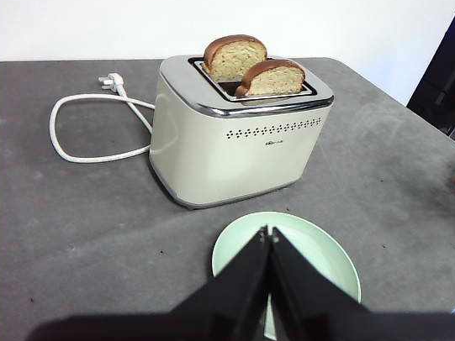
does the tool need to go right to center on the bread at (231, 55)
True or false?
false

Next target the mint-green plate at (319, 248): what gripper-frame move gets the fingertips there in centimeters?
right 7.4 centimeters; down 23.9 centimeters; forward 36.0 centimeters

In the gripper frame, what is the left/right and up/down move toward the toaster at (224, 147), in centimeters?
left 5.7 centimeters; down 8.2 centimeters

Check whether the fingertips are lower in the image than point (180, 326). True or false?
false

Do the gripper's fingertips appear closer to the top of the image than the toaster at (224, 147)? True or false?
false

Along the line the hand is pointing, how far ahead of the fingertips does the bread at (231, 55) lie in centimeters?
around 43.9 centimeters

